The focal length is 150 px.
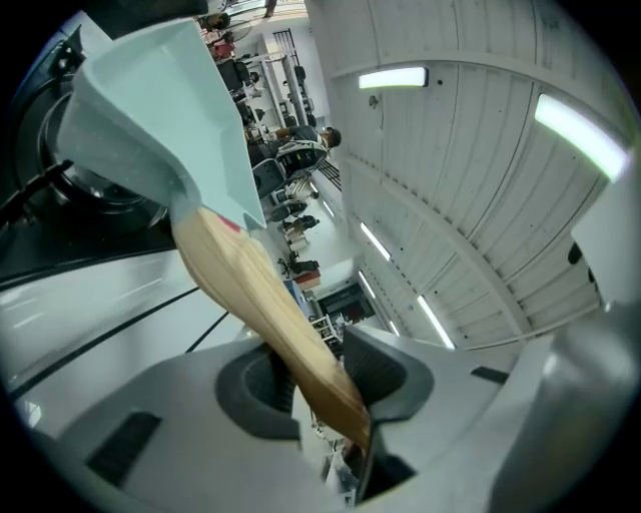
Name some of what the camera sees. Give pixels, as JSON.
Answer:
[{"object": "handle", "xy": [261, 301]}, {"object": "pan", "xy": [170, 109]}, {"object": "burner", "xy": [91, 191]}]

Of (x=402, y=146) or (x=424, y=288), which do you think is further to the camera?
(x=424, y=288)

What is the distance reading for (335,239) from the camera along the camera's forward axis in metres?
4.89

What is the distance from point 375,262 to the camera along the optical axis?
454.3cm

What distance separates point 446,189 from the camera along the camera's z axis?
60.76 inches

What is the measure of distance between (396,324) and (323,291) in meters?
2.61

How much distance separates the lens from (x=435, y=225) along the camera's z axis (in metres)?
1.78

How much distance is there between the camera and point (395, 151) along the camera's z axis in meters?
2.07

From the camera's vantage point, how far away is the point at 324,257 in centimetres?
470.8

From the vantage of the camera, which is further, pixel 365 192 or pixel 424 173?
pixel 365 192

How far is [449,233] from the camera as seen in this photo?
1.64 m

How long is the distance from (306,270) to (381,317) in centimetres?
286.4

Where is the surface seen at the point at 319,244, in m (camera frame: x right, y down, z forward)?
(-0.026, -0.364, 4.912)

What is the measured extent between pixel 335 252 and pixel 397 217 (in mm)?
2247

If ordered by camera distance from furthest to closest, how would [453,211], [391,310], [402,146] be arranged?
[391,310]
[402,146]
[453,211]

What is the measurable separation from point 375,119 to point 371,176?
1.08 metres

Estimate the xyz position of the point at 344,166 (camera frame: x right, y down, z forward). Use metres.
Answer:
(0.614, -2.364, 3.639)

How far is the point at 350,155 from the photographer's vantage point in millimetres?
3364
